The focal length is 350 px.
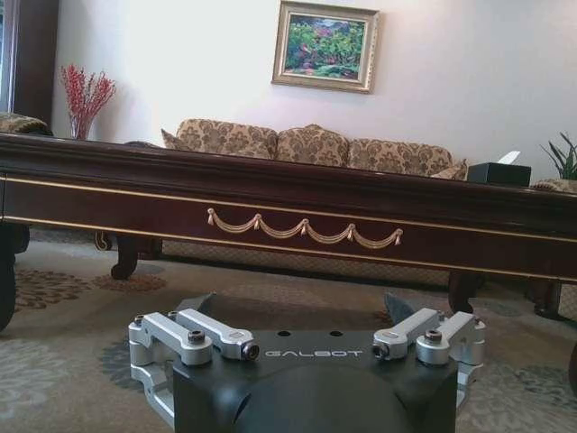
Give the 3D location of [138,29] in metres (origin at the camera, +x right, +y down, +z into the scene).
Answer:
(-1.206, -1.561, 2.867)

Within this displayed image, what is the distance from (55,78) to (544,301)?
372.8 centimetres

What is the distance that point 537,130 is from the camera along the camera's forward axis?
2.836 m

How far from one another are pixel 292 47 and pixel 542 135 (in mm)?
2149

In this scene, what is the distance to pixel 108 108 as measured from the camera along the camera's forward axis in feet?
9.533

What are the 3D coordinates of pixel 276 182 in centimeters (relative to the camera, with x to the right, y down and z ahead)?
(-2.0, -8.4, 81.0)

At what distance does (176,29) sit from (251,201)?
8.749 ft

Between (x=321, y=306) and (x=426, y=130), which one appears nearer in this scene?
(x=321, y=306)

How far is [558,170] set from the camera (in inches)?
106.14

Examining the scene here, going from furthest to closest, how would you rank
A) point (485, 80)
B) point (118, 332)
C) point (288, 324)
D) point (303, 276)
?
point (485, 80)
point (303, 276)
point (288, 324)
point (118, 332)

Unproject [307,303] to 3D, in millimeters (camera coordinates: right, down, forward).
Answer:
(97, 361, 1511)

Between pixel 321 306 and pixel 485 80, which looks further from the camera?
pixel 485 80

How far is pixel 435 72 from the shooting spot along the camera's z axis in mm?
2834

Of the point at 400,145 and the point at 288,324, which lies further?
the point at 400,145

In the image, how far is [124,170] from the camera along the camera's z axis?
0.819 metres

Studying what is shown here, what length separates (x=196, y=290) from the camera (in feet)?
4.977

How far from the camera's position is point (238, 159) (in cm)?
78.4

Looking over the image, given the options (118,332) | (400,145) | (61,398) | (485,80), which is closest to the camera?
(61,398)

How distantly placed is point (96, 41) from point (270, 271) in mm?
2458

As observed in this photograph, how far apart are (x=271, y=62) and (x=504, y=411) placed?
9.019ft

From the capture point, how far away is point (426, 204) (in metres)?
0.806

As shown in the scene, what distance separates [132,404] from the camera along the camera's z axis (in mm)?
682

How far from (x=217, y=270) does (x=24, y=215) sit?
3.859 feet
